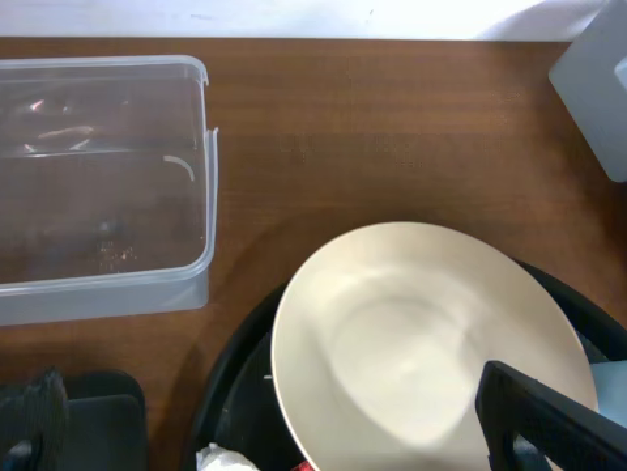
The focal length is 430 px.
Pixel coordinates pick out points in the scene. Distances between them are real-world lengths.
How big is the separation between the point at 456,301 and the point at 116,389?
0.865 ft

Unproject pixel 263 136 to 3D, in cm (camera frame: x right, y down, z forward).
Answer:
(-5.1, -9.9, 42.5)

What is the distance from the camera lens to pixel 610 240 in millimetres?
415

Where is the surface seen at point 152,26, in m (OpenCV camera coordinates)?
(-0.184, -0.238, 0.468)

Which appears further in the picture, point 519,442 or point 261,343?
point 261,343

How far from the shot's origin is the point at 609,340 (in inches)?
13.65

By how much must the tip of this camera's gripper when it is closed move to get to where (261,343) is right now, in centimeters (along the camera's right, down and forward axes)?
(-3.0, 4.7, 22.2)

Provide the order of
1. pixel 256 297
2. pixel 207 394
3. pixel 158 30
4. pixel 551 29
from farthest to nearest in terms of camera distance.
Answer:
pixel 551 29 > pixel 158 30 > pixel 256 297 > pixel 207 394

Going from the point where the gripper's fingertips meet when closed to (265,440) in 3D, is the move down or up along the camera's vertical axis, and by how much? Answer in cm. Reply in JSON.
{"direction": "down", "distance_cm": 10.7}

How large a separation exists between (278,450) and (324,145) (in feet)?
0.911

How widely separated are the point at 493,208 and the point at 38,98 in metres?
0.413

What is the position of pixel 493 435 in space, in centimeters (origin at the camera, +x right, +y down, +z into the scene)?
(3.8, 4.2, 9.3)

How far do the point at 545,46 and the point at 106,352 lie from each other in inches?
23.51

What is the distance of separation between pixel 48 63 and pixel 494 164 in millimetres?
411

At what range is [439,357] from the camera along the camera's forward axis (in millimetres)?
328

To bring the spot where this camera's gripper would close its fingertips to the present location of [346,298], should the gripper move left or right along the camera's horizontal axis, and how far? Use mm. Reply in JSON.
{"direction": "right", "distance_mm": 35}

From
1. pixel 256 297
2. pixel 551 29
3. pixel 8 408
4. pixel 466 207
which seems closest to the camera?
pixel 8 408

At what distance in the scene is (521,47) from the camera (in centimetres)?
54.2

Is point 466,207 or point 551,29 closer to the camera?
point 466,207

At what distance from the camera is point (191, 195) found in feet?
1.242

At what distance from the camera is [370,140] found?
1.440ft

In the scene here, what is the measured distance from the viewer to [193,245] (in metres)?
0.355

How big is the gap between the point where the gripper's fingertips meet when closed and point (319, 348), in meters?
0.224

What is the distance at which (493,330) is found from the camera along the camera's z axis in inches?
13.09

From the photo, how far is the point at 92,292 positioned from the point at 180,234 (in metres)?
0.120

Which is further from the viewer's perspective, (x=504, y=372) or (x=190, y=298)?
(x=190, y=298)

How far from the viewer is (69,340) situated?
1.001ft
